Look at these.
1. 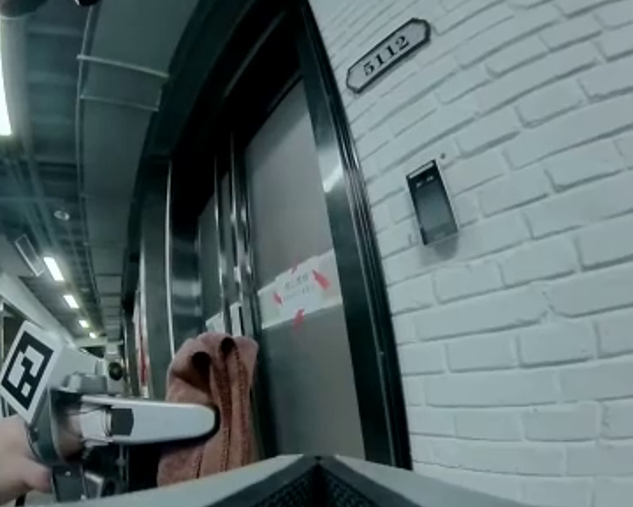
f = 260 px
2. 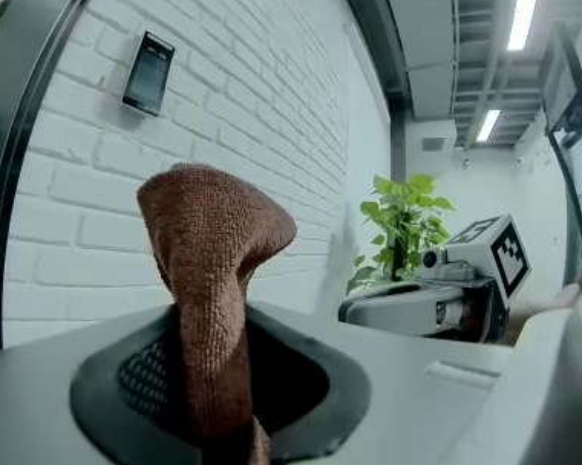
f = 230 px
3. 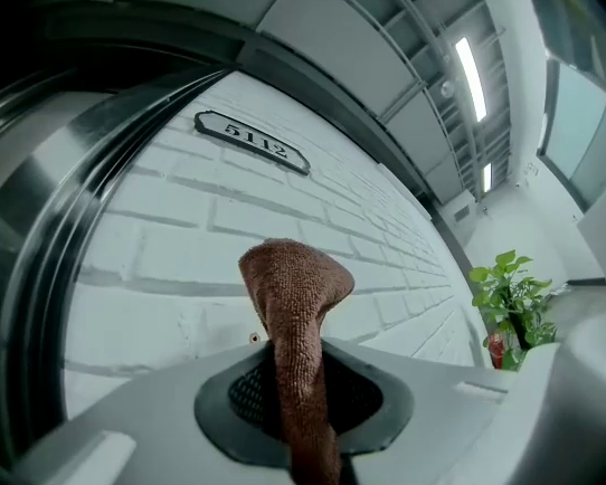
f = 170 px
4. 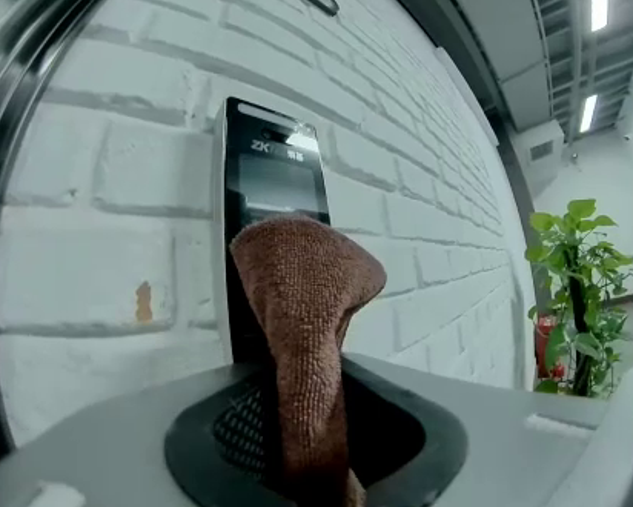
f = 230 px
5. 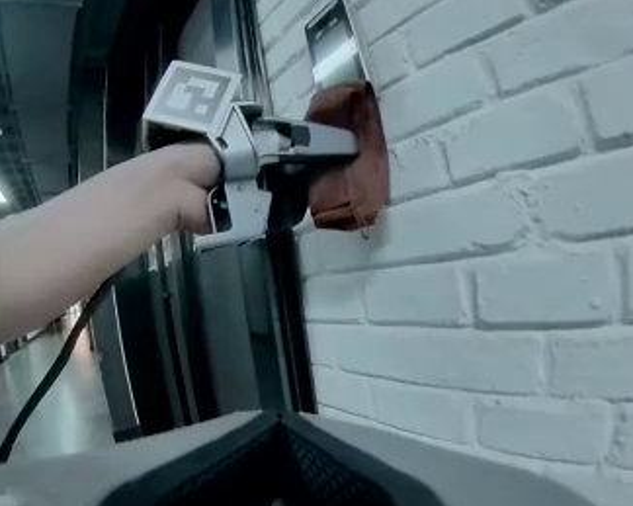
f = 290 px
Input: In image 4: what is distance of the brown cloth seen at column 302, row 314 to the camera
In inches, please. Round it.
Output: 3 inches.
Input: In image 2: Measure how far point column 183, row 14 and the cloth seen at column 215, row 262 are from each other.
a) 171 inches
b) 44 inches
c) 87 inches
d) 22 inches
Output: d)
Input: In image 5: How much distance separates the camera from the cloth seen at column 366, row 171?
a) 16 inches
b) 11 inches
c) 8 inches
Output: b)
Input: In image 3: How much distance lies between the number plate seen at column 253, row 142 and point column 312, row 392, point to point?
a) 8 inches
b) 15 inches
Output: b)
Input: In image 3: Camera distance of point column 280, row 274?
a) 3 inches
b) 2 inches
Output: a)
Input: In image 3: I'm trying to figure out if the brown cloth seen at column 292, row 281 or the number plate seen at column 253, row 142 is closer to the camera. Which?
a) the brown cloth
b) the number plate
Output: a)
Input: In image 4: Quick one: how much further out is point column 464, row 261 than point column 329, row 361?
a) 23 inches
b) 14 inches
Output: b)
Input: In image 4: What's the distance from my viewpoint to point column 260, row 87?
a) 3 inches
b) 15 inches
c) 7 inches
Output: c)
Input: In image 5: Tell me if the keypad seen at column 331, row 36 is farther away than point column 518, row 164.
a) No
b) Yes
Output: b)
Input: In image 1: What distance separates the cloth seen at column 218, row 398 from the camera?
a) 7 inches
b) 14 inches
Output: a)
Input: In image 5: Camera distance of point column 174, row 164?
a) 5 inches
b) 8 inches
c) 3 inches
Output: b)
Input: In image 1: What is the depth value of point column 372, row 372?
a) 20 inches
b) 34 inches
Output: a)
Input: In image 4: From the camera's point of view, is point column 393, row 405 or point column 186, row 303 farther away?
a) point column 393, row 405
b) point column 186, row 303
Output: b)
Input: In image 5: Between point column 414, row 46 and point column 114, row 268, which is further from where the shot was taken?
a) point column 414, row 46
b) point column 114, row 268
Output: a)
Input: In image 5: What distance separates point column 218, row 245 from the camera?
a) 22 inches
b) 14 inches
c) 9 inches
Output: c)
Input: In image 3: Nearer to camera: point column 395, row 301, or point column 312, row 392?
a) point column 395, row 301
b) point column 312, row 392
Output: b)
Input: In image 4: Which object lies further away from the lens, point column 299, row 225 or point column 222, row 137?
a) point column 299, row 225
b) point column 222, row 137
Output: b)
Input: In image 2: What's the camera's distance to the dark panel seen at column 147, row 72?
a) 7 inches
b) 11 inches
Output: b)
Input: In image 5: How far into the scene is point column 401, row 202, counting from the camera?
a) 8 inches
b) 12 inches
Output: b)
